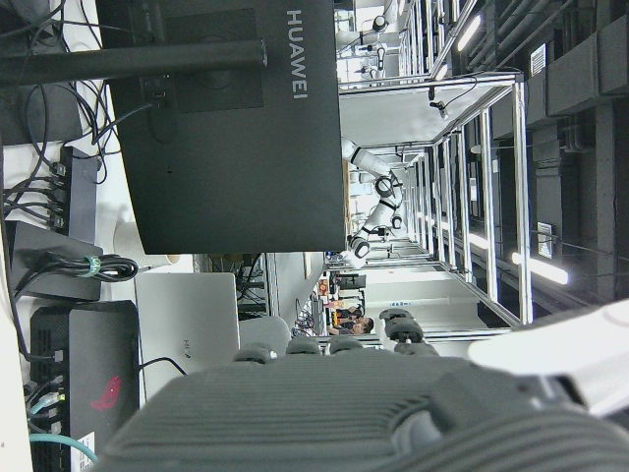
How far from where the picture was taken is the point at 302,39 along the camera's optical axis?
23.36 inches

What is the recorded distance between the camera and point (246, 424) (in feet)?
0.281

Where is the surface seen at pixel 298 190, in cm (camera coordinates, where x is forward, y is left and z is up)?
(65.9, 2.5, 7.1)

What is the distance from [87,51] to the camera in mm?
531

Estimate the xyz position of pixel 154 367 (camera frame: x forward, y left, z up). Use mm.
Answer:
(798, 282, -224)

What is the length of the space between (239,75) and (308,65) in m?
0.095

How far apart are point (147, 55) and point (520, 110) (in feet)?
6.267

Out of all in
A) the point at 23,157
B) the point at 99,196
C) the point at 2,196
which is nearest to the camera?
the point at 2,196

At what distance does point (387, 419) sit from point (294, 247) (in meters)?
0.617

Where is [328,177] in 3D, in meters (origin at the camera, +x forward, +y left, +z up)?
(0.647, -0.018, 0.088)

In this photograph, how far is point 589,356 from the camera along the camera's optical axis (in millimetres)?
93

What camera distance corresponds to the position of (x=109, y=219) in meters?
0.770

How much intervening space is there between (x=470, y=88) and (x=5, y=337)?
1982 mm

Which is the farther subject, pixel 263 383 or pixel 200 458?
pixel 263 383

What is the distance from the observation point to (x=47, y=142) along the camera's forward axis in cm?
63.5

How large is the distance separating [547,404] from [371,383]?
3.3 cm

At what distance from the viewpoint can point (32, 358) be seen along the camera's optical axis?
554mm

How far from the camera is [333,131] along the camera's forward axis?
0.628 metres

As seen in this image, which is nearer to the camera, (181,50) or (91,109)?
(181,50)

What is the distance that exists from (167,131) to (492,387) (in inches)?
26.10

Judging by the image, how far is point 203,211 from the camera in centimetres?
69.0

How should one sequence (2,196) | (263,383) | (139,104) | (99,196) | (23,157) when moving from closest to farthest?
(263,383), (2,196), (23,157), (139,104), (99,196)

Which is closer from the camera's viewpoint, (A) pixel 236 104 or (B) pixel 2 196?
(B) pixel 2 196
